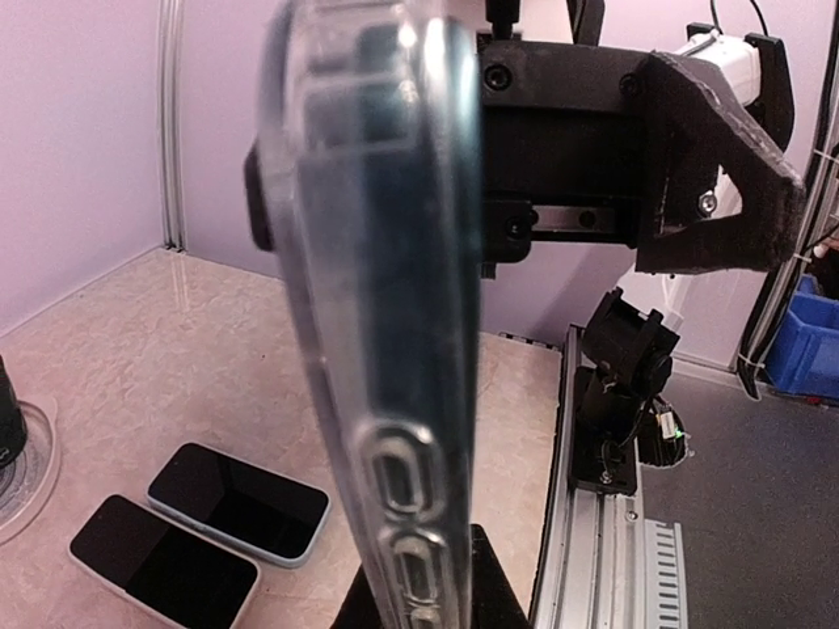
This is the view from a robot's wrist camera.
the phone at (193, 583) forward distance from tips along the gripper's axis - 3.5 inches
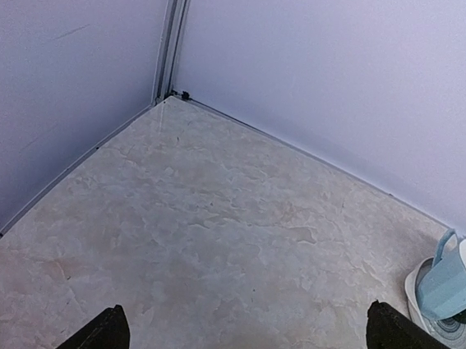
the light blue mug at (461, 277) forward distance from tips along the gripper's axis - 5.0 inches
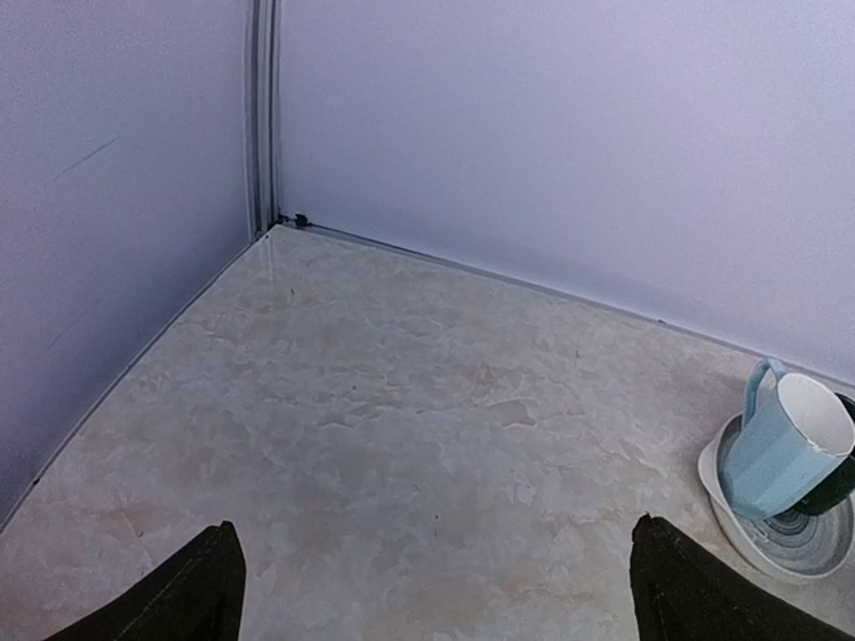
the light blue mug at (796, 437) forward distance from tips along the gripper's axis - 4.9 inches
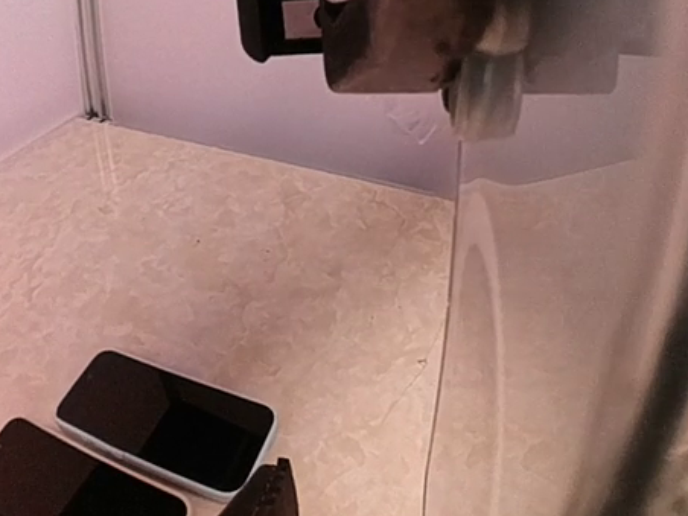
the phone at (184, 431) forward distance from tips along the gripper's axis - 6.0 inches
